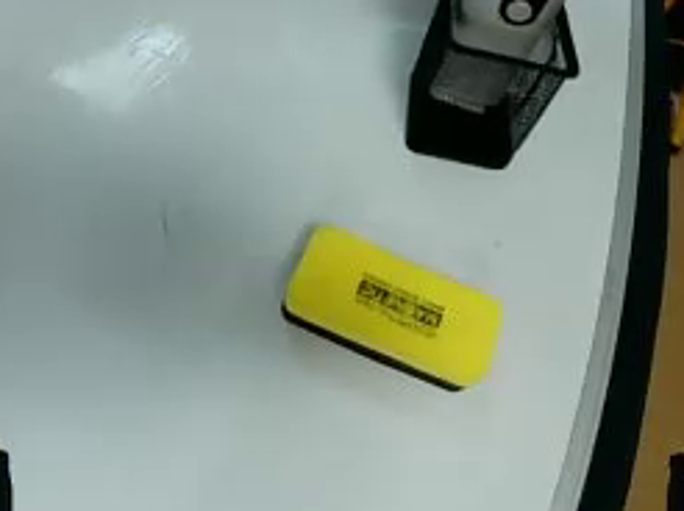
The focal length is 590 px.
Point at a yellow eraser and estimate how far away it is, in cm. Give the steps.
Location: (396, 312)
Edges: (299, 268), (492, 353)
Size in the image = √((492 - 299)² + (353 - 268)²) = 211 px
Physical size ≈ 10.9 cm
Distance = focal length · physical size / size in the image = 590 · 10.9 / 211 = 30.5 cm
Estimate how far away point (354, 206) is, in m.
0.34
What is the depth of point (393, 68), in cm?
40.8
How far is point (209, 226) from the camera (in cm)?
31.7
